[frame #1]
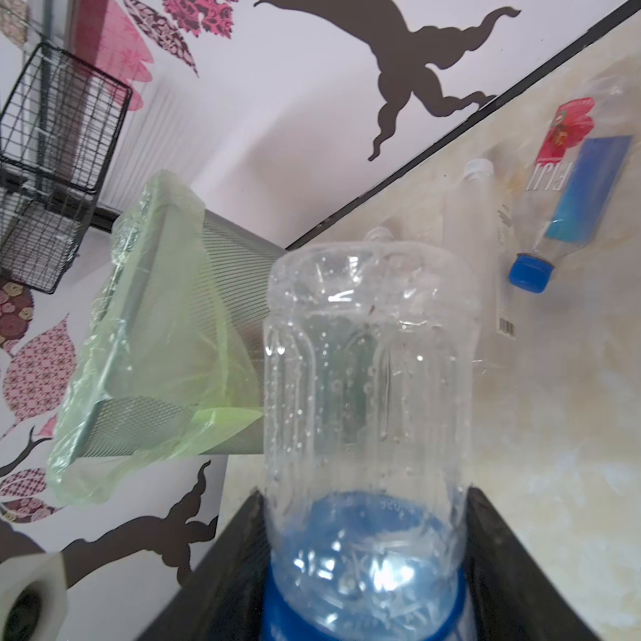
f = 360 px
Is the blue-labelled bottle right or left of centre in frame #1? right
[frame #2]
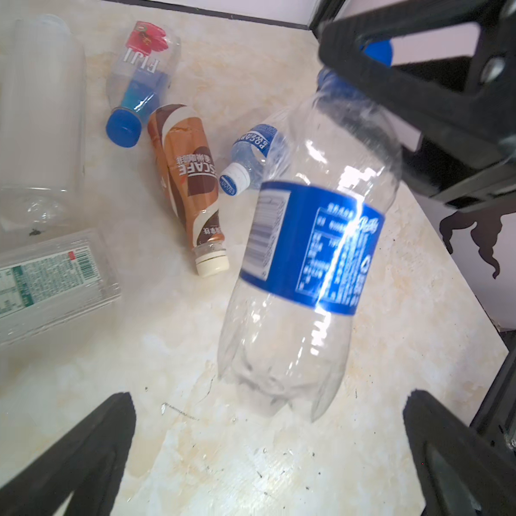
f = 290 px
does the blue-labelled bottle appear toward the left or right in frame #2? left
